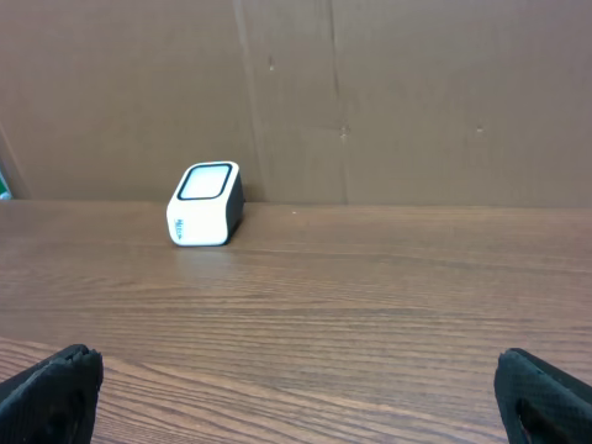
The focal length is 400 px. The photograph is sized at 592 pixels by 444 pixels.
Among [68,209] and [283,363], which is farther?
[68,209]

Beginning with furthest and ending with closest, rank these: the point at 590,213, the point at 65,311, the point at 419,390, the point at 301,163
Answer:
the point at 301,163, the point at 590,213, the point at 65,311, the point at 419,390

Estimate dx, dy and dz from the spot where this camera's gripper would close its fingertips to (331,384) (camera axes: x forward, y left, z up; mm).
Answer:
(230, -27, -97)

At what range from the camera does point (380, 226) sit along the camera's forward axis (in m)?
0.565

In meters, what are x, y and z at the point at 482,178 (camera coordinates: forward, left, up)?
(0.565, -0.268, 0.063)

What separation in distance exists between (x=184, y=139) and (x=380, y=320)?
19.68 inches

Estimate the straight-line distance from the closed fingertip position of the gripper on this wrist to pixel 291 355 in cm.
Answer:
27.9

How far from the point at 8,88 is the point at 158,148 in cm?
37.5

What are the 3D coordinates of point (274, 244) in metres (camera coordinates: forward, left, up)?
(0.556, 0.029, -0.031)

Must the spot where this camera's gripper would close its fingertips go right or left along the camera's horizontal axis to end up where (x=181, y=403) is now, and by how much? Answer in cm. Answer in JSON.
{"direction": "left", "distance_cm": 9.5}

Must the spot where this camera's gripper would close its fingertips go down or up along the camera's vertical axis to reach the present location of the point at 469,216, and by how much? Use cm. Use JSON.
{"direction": "up", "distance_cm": 4.2}

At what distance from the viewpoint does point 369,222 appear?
58.2cm

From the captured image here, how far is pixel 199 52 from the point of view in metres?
0.637

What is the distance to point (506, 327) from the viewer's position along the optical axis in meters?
0.353

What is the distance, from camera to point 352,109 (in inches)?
23.17

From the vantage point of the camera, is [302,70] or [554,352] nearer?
[554,352]

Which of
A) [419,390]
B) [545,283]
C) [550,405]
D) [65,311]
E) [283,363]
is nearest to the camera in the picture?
[550,405]

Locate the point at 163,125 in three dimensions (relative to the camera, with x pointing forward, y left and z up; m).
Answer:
(0.724, 0.238, 0.174)

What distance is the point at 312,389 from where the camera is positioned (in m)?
0.322

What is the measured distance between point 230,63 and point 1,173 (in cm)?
70.0

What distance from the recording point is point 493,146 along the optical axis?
54.1cm

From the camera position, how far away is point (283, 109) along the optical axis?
62.8 cm

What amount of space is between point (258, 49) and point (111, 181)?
0.440 metres

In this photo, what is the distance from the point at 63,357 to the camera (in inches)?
3.21

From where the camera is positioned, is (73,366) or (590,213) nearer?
(73,366)

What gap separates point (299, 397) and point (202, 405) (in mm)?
78

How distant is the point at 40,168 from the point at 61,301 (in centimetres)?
54.7
